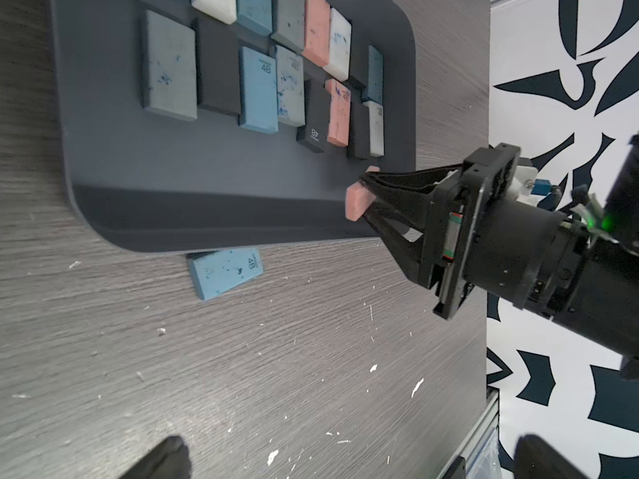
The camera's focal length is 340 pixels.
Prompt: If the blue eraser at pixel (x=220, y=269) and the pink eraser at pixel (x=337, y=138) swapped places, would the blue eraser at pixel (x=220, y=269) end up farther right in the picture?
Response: Yes.

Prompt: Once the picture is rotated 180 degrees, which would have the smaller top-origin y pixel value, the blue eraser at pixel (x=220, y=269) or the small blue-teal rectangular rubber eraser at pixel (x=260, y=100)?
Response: The blue eraser.

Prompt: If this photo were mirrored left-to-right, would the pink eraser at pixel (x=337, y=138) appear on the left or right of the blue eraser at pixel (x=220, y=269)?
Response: Left.

